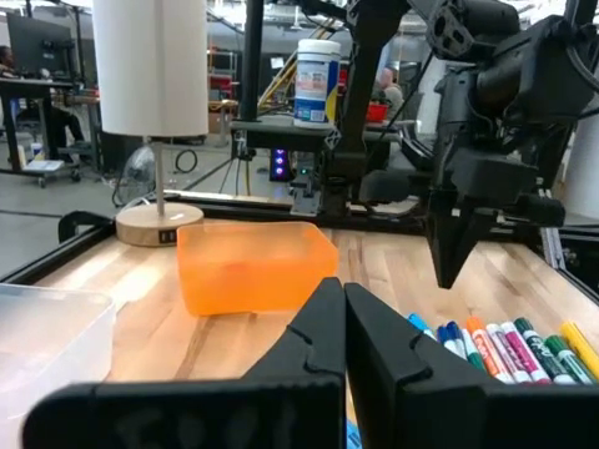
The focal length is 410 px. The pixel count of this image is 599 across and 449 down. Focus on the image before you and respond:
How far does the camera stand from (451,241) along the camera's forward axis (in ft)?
1.136

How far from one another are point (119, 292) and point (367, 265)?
0.307 meters

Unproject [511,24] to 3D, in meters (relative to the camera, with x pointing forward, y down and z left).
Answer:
(0.323, -0.163, -0.172)

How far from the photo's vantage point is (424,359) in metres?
0.065

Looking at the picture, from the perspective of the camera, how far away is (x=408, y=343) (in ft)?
0.230

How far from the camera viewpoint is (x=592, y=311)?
457mm

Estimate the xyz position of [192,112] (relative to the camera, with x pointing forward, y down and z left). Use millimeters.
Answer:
(528, -145, 138)

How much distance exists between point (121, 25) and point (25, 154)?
3.510 m

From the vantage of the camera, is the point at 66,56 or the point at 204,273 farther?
the point at 66,56

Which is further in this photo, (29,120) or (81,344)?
(29,120)

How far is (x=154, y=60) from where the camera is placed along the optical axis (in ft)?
1.583

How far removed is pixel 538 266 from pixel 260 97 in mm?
736

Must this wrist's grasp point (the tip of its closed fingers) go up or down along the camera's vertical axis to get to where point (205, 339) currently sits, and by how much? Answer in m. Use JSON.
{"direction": "down", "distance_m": 0.084}

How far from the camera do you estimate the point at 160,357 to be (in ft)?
1.113

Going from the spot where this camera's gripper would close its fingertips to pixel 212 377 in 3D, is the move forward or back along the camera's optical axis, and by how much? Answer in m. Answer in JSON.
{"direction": "forward", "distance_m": 0.214}

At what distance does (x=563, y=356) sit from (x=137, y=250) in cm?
49.4

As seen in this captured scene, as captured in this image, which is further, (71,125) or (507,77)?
(71,125)

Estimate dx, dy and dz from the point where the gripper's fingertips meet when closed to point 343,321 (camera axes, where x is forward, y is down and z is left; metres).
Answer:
(-0.029, -0.001, 0.004)

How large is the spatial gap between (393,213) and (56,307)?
51.0 centimetres

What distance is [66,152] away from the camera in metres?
3.403

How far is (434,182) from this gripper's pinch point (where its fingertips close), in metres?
0.282

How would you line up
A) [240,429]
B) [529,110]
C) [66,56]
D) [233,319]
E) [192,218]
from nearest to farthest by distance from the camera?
[240,429], [529,110], [233,319], [192,218], [66,56]

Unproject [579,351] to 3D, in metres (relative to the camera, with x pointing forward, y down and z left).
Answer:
(0.355, 0.115, -0.254)

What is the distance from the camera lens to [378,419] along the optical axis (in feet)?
0.231

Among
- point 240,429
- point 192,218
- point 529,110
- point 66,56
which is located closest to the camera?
point 240,429

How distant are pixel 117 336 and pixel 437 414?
0.376 metres

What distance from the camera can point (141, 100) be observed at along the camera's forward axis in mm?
494
